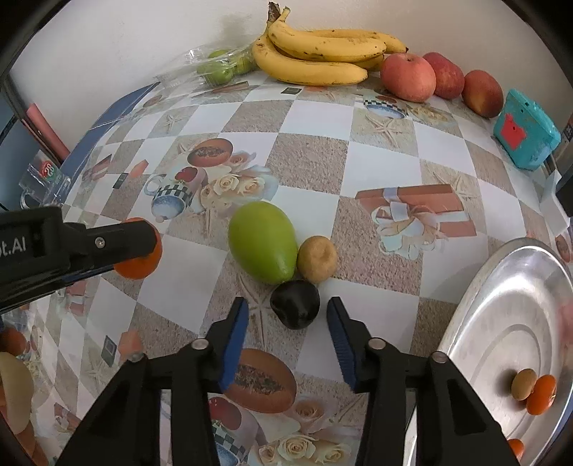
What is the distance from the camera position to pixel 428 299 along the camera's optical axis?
0.384ft

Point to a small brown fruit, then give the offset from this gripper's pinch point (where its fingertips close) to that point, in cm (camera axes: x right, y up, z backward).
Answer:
(317, 258), offset (1.6, 3.0, 1.2)

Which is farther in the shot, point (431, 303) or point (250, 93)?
point (250, 93)

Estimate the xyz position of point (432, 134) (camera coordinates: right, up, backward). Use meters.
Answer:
(0.152, 0.116, -0.168)

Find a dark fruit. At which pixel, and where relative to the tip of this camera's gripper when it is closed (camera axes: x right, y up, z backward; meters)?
[294,304], offset (0.004, 0.007, 0.019)

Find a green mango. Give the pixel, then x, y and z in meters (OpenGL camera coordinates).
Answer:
(262, 241), at (-0.012, 0.003, -0.114)

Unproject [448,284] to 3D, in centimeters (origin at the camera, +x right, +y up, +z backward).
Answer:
(11.0, -2.6, -11.7)

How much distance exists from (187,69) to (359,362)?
438 mm

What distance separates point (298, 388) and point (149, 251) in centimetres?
11.3

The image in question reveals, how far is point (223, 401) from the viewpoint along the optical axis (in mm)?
109

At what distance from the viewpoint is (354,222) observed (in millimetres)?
145

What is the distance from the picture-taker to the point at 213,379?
0.06m

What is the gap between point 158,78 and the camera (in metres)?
0.25

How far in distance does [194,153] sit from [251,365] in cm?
20.2

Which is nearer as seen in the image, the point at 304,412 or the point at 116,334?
the point at 304,412

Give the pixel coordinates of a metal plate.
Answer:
(501, 323)

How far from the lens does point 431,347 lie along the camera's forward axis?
4.12 inches

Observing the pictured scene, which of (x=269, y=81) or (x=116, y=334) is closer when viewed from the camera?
(x=116, y=334)

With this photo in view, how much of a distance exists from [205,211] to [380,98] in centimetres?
23.4

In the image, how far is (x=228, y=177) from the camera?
6.99 inches

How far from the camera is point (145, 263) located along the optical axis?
0.11m
